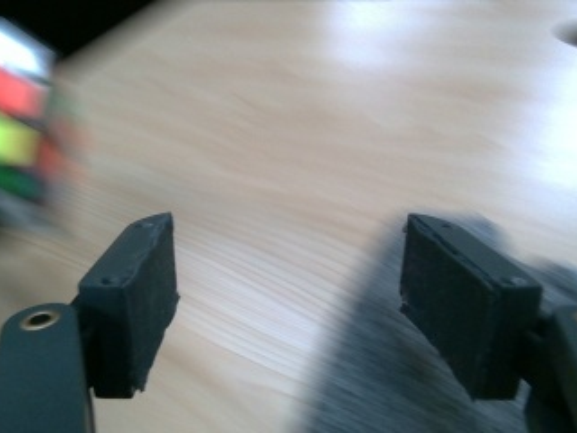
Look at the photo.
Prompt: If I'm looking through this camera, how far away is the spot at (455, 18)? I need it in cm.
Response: 41cm

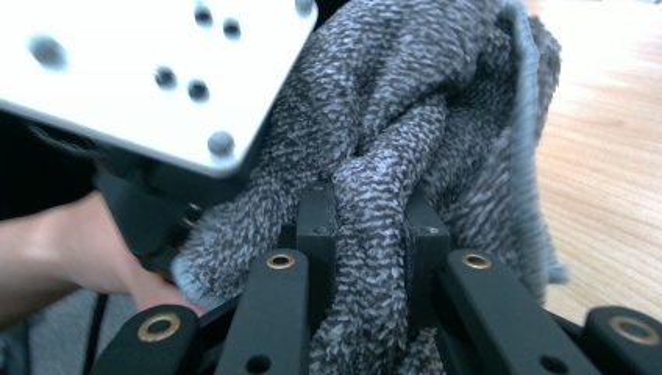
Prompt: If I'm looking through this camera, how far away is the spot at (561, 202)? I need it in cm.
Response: 24cm

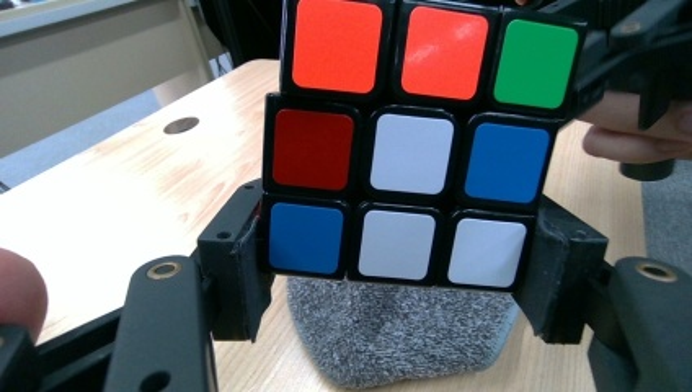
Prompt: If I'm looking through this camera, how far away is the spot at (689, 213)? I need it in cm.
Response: 117cm

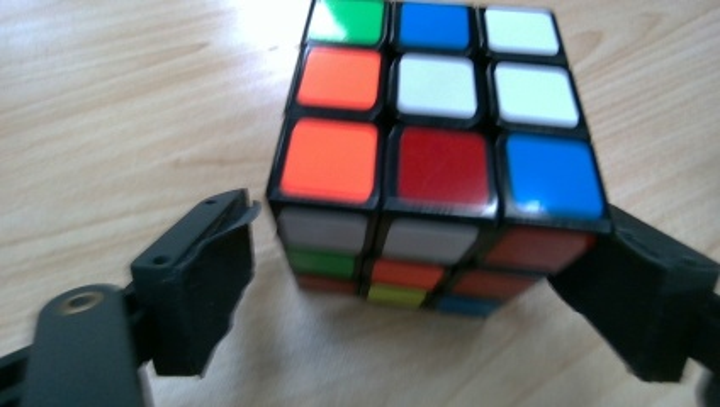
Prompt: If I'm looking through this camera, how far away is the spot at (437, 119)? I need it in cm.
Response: 7cm

